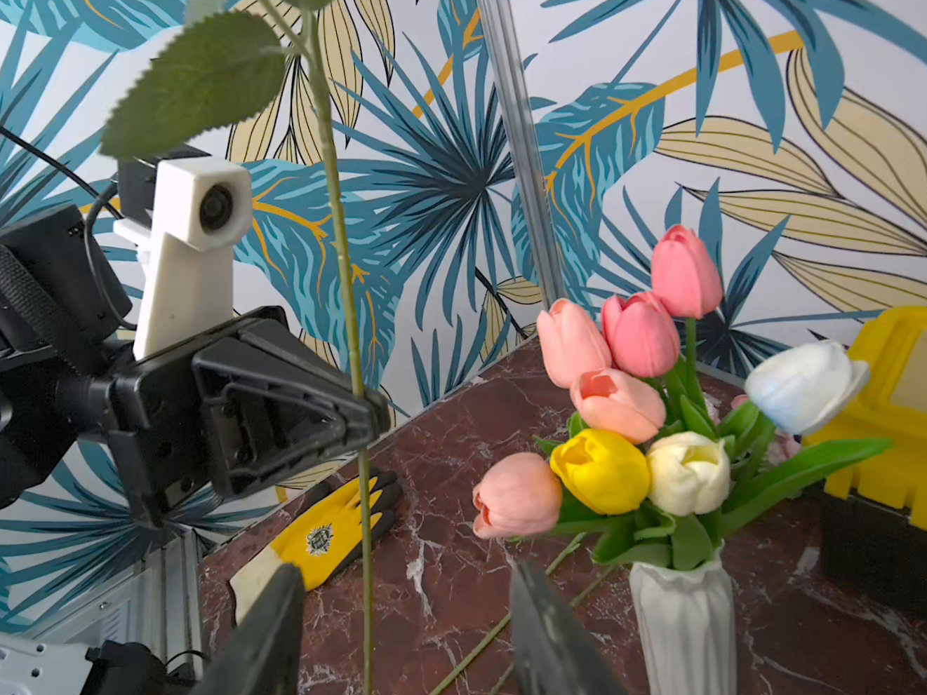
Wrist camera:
- The vase located at <685, 637> is the target. How far do I shift sideways and vertically to align?
- I'd say 178 millimetres to the right and 218 millimetres down.
- Give me the depth of the tulips located at <639, 329>.
- Estimated at 247 millimetres.
- Should the hand be moved left or right to match up with the tulips located at <639, 329>?
- Right, no doubt.
- How far to go forward till I'm level with the vase located at <685, 637>?
- About 123 millimetres, forward only.
